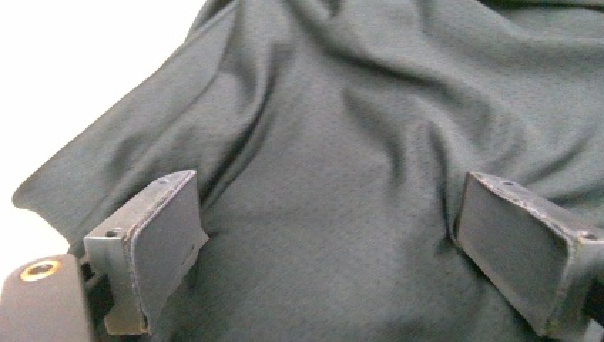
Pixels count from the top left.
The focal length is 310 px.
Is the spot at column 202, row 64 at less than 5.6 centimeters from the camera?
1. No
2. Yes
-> 1
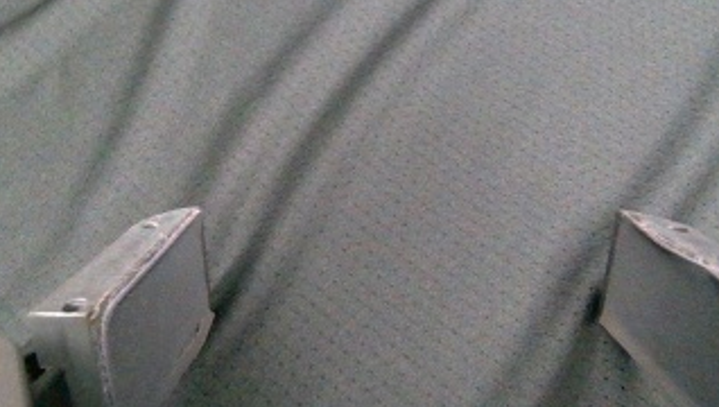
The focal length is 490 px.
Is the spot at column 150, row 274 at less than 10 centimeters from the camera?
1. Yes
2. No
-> 1
